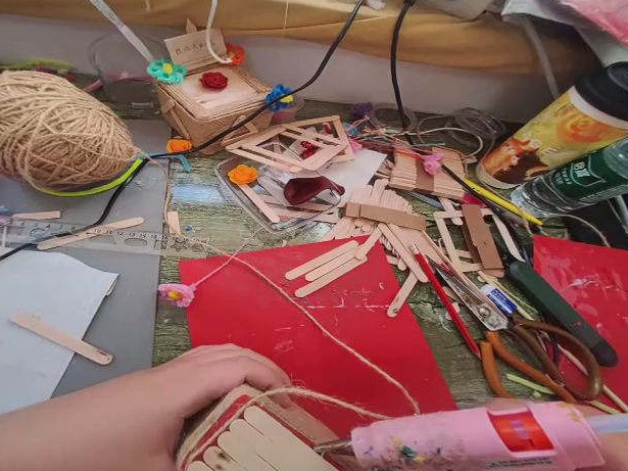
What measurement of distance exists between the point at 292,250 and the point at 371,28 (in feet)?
0.981

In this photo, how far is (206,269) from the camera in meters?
0.303

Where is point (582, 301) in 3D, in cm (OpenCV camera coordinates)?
(29.8, 9.5, 40.6)

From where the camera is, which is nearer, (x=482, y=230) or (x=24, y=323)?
(x=24, y=323)

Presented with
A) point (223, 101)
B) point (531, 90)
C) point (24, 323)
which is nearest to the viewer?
point (24, 323)

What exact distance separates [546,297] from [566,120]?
9.41 inches

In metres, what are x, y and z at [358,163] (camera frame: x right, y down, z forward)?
(0.052, -0.114, 0.387)

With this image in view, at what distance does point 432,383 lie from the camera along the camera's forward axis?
0.319 meters

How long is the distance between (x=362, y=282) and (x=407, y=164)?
0.207 meters

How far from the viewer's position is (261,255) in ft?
1.053

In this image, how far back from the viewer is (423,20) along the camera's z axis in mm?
304

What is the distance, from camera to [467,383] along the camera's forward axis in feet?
1.090

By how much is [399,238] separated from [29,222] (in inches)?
14.38

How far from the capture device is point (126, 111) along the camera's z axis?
346 millimetres

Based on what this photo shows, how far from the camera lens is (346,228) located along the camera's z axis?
0.359 m

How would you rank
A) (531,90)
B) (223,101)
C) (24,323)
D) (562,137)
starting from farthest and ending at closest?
(531,90) > (562,137) > (223,101) > (24,323)

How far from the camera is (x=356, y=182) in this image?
1.254 feet

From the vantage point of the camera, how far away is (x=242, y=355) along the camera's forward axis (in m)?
0.227

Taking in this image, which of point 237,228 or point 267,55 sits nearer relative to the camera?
point 237,228

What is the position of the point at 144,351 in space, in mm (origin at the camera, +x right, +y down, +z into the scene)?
(-140, 126, 264)

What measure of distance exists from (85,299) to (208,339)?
4.48 inches

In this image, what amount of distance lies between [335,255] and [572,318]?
25.8 centimetres

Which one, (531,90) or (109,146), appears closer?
(109,146)
